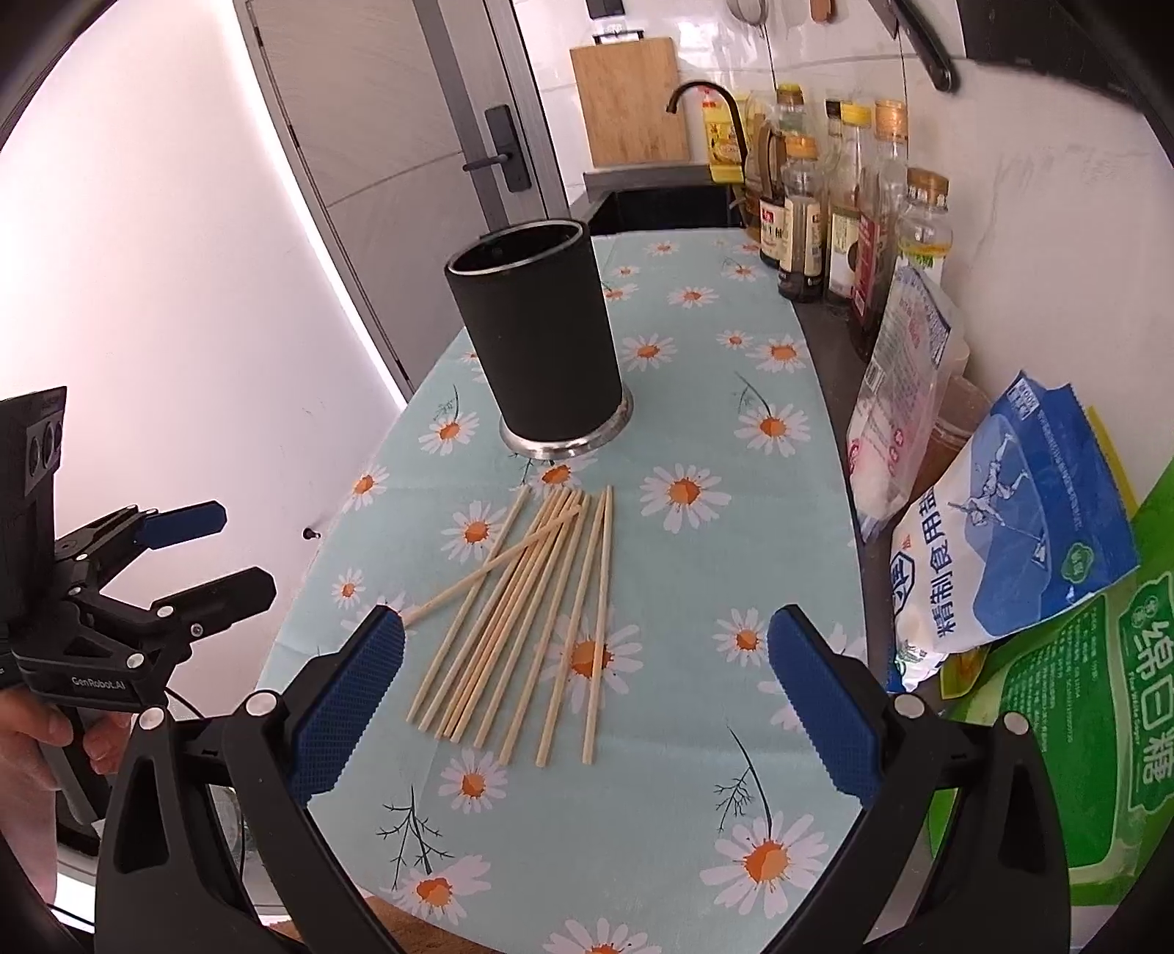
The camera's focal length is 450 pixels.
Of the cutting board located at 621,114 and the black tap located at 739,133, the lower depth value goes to the black tap.
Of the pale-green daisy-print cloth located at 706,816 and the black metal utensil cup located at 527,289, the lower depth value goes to the pale-green daisy-print cloth.
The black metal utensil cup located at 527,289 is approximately 10 cm in width.
